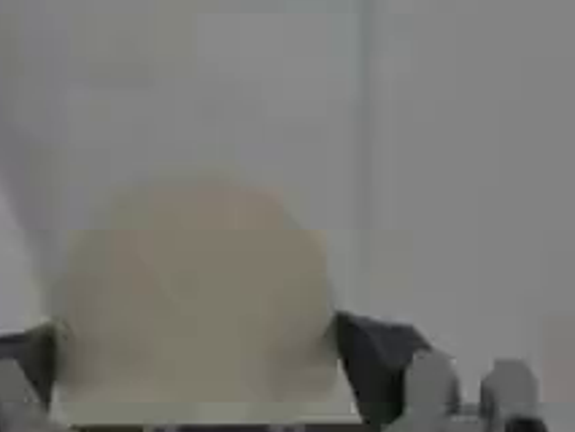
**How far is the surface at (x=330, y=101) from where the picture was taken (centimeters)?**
48.1 centimeters.

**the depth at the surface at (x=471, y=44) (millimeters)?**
The surface at (x=471, y=44) sits about 427 millimeters away.

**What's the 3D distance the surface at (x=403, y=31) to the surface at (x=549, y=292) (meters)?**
I'd say 0.157 meters.

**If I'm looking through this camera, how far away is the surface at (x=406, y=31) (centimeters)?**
About 46.4 centimeters from the camera.

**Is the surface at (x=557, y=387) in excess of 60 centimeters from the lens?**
No

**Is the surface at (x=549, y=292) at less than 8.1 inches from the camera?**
No

